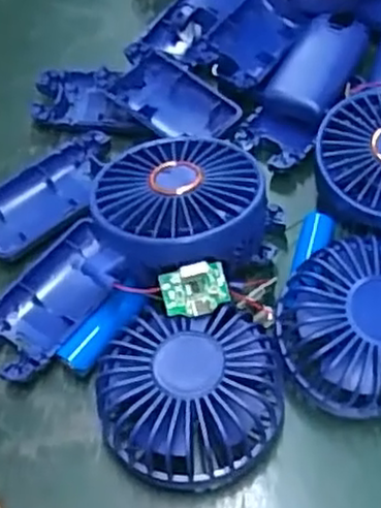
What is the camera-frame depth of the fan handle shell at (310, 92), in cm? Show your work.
Opposite edges: (353, 20), (268, 166)
True span across the view ≈ 10.9 cm
Span in pixels = sqrt((353 - 268)^2 + (166 - 20)^2) = 169 px
Focal length ≈ 730 px
Distance from the camera = focal length * true span / span in pixels = 730 * 10.9 / 169 = 47.1 cm
